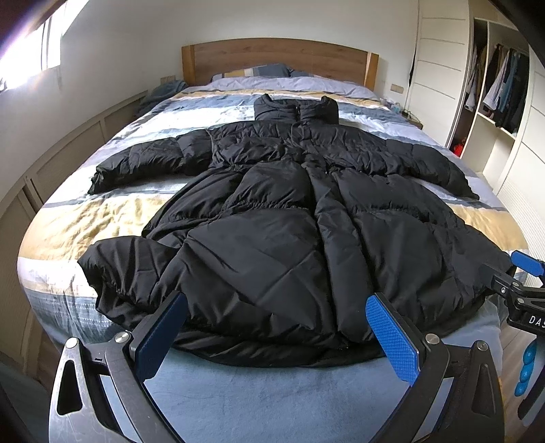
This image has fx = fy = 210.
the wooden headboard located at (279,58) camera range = 1.41 metres
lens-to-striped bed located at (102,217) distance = 0.33 metres
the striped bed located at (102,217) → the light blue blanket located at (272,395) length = 0.45 metres
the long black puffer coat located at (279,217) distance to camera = 0.26 metres
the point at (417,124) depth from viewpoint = 1.53 metres
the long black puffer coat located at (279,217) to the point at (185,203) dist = 0.15 metres
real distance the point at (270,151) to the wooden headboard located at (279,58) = 1.71 metres
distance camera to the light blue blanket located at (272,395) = 0.16 metres
